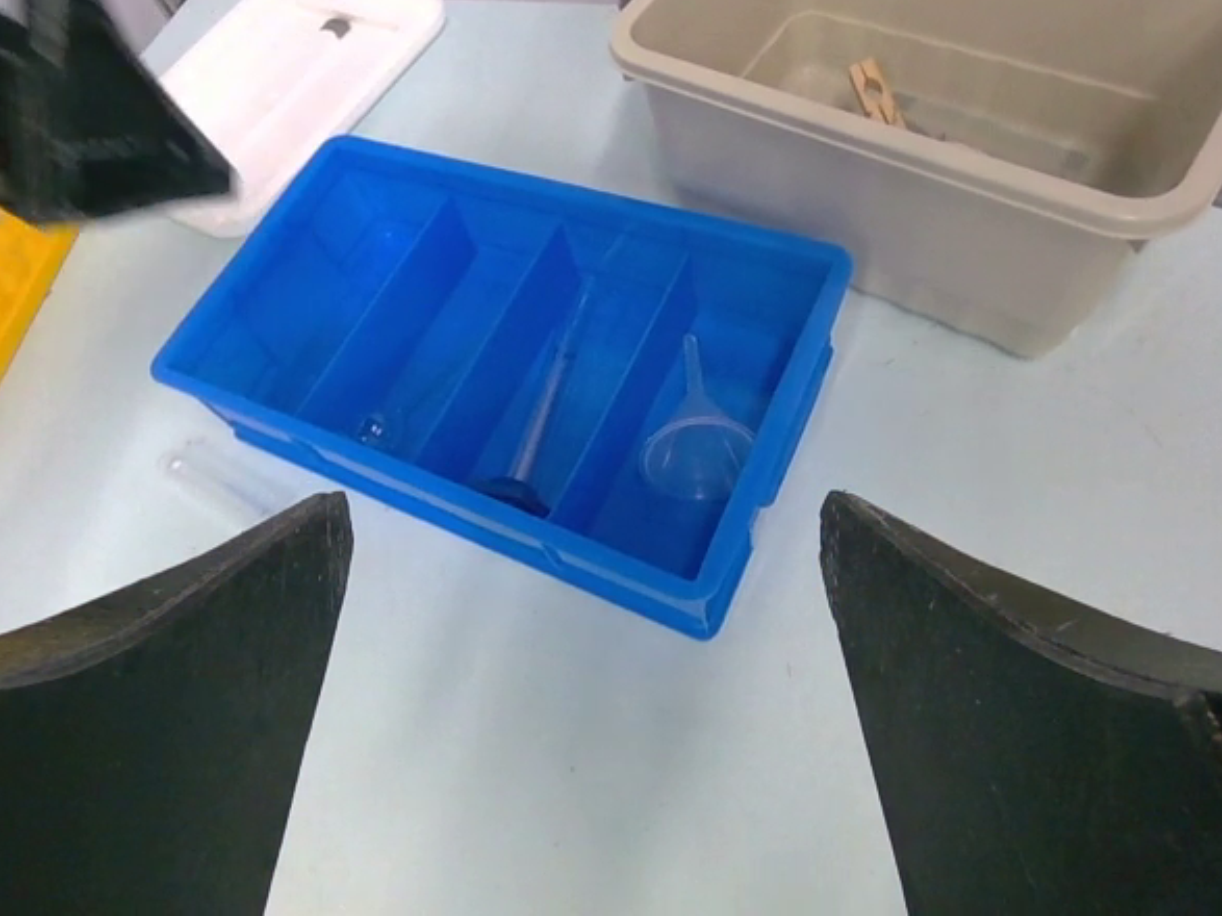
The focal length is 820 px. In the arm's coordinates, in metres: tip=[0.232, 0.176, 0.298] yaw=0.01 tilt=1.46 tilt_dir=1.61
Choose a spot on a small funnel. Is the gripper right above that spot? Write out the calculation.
Small funnel: pixel (692, 459)
Spot straight below the gripper: (724, 772)
Error right in the image ≈ -0.001 m
Error up in the image ≈ 0.147 m
Image right, in the arm's axes = (cos(yaw), sin(yaw)) = (cos(0.01), sin(0.01)) = (1.000, 0.010)
Image up, in the arm's axes = (-sin(yaw), cos(yaw)) = (-0.010, 1.000)
Move = error right × image right + error up × image up = -0.001 × (1.000, 0.010) + 0.147 × (-0.010, 1.000) = (-0.002, 0.147) m
Goal = tip + move = (0.232, 0.176) + (-0.002, 0.147) = (0.230, 0.323) m
Length of the move = √((-0.002)² + 0.147²) = 0.147 m
Lined up (within 0.02 m)? 0.147 ≥ 0.02, so no
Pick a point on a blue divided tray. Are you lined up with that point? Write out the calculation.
Blue divided tray: pixel (373, 342)
Spot straight below the gripper: (724, 772)
Error right in the image ≈ -0.185 m
Error up in the image ≈ 0.241 m
Image right, in the arm's axes = (cos(yaw), sin(yaw)) = (cos(0.01), sin(0.01)) = (1.000, 0.010)
Image up, in the arm's axes = (-sin(yaw), cos(yaw)) = (-0.010, 1.000)
Move = error right × image right + error up × image up = -0.185 × (1.000, 0.010) + 0.241 × (-0.010, 1.000) = (-0.187, 0.239) m
Goal = tip + move = (0.232, 0.176) + (-0.187, 0.239) = (0.045, 0.415) m
Length of the move = √((-0.187)² + 0.239²) = 0.303 m
Lined up (within 0.02 m)? 0.303 ≥ 0.02, so no
